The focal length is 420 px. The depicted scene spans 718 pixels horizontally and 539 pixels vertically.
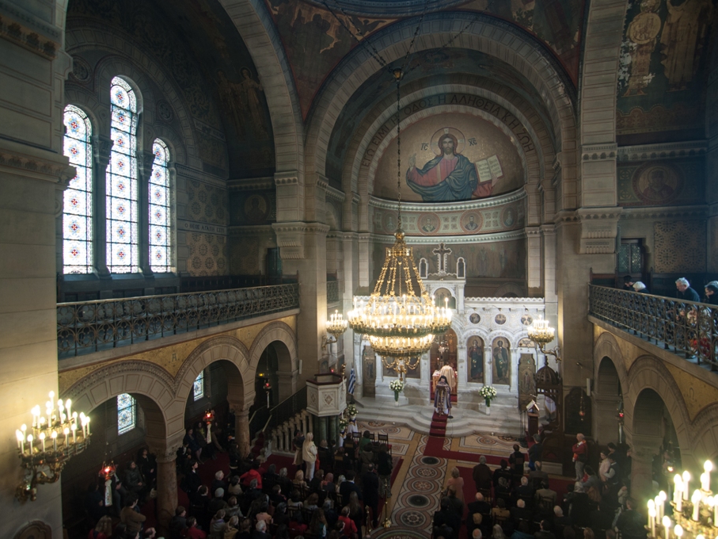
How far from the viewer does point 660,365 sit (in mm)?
6503

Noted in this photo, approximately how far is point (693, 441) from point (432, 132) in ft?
55.9

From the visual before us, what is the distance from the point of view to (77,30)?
32.8ft

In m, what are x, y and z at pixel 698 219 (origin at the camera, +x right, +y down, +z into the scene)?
(8.55, -1.27, 10.47)

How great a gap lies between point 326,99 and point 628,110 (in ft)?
28.6

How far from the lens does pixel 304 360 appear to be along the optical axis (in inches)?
572

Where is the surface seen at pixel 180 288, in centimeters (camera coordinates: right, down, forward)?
(-555, 60, 1320)

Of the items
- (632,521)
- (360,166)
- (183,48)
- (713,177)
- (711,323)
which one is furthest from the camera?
(360,166)

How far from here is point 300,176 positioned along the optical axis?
13.9 meters

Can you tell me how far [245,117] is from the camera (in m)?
14.6

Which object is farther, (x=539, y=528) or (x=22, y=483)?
(x=539, y=528)

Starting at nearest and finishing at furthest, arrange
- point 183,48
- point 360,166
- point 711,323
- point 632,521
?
point 711,323
point 632,521
point 183,48
point 360,166

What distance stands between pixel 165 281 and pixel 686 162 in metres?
14.5

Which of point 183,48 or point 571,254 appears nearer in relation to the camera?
point 571,254

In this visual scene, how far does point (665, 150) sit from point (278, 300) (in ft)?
36.9

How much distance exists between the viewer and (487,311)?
56.7ft

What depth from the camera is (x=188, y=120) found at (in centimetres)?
1347

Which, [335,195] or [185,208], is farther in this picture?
[335,195]

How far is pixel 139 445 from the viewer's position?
11956mm

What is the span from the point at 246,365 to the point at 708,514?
9.94m

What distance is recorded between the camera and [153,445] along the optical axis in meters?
8.74

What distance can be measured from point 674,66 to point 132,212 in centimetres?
1434

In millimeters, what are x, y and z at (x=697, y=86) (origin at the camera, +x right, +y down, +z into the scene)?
(8162, -4396, 10019)
